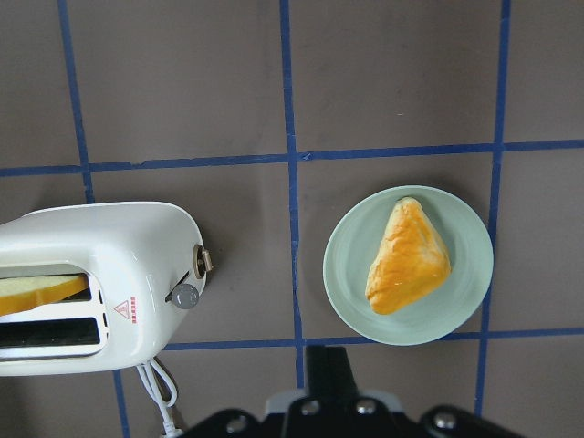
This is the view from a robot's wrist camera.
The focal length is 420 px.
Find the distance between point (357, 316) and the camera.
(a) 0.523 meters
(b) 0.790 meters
(a)
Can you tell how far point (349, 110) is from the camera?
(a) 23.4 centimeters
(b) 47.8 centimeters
(b)
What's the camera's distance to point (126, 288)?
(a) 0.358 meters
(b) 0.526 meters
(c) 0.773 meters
(a)
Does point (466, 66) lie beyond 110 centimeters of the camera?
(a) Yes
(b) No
(b)
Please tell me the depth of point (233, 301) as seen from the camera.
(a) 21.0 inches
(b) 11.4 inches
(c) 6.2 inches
(a)
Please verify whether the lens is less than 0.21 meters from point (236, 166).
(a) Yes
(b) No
(b)
